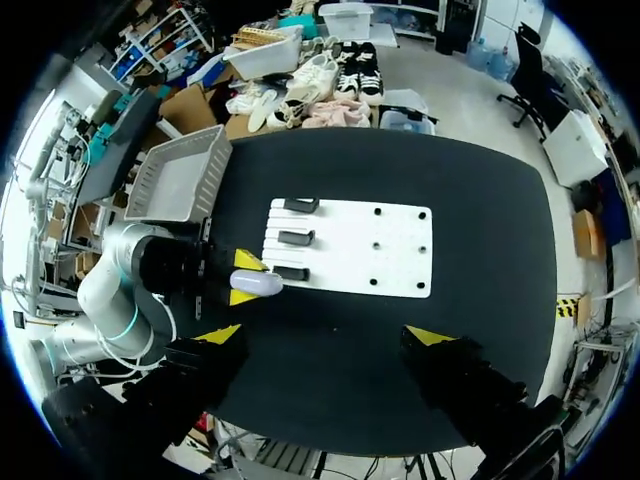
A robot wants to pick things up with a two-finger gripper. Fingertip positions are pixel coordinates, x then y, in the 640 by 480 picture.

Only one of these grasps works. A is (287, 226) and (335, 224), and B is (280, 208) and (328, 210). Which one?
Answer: B

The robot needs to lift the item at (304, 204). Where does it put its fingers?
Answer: [[301, 218], [305, 197]]

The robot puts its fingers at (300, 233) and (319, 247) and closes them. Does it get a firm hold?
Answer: No

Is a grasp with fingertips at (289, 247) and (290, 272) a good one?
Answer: No

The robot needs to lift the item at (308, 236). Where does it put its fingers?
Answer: [[298, 251], [300, 228]]

